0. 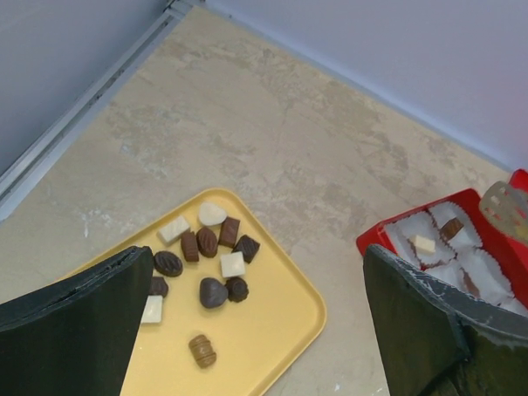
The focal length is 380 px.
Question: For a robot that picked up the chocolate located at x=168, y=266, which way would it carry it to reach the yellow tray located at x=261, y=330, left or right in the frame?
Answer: right

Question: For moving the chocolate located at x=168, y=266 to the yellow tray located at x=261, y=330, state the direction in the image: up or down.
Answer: down

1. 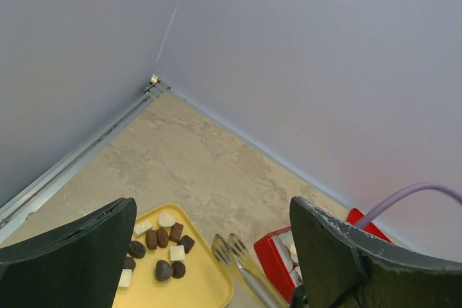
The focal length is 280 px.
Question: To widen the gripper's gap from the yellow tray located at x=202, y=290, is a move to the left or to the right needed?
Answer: right

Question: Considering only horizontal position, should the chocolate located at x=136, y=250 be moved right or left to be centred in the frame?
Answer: right

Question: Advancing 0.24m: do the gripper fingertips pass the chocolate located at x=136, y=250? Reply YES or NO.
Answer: YES

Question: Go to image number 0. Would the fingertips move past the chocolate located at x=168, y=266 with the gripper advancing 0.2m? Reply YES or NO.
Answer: YES

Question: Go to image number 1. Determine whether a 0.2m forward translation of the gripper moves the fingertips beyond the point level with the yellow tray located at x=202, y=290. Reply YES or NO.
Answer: YES

